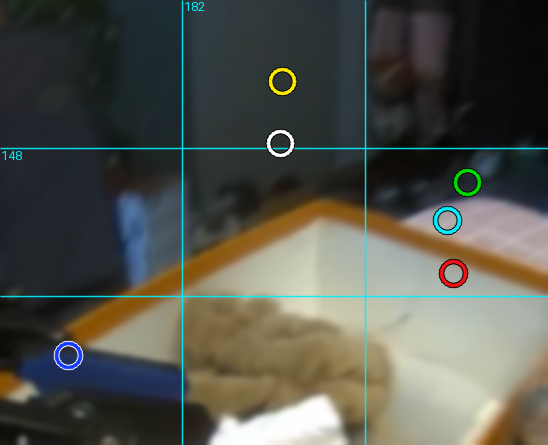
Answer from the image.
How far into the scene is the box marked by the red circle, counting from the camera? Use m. roughly 0.38m
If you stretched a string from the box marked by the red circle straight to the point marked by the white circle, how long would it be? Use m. roughly 2.31m
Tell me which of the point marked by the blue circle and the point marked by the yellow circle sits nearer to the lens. the point marked by the blue circle
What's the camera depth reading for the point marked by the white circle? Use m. roughly 2.66m
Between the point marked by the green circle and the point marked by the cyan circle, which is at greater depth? the point marked by the green circle
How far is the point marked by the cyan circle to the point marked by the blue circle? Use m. roughly 0.58m
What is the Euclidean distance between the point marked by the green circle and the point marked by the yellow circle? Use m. roughly 1.11m
